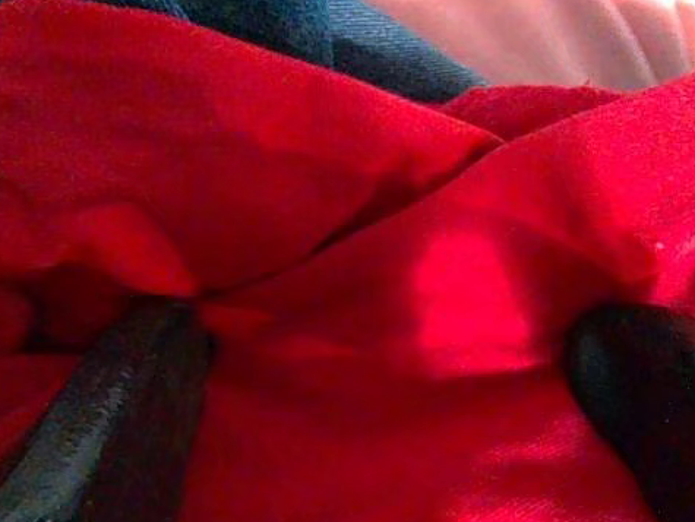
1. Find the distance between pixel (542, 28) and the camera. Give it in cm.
~14.2 centimeters
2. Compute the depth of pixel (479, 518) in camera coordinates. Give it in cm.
~8.0 centimeters
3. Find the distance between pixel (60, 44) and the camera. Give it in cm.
~8.0 centimeters
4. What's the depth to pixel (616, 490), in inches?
~3.3 inches
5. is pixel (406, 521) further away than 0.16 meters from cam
No
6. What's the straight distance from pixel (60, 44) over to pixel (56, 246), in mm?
~27 millimeters
